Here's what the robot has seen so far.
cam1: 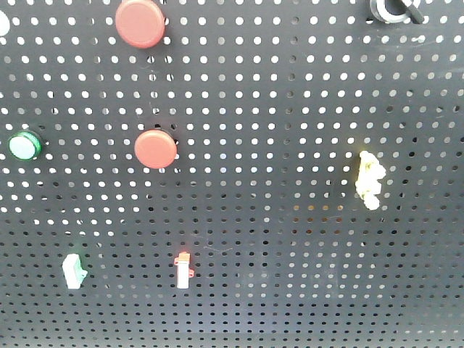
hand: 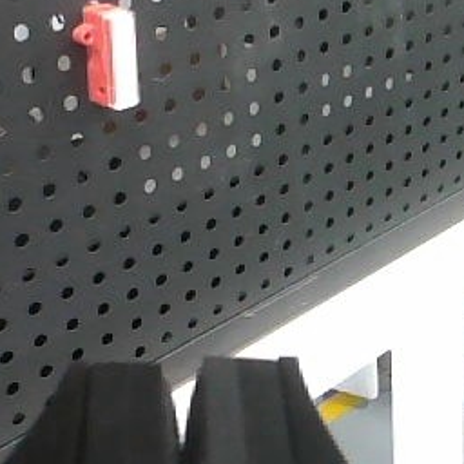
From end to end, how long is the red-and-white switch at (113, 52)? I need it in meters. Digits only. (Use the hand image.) 0.039
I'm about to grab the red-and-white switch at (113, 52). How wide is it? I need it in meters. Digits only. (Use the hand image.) 0.019
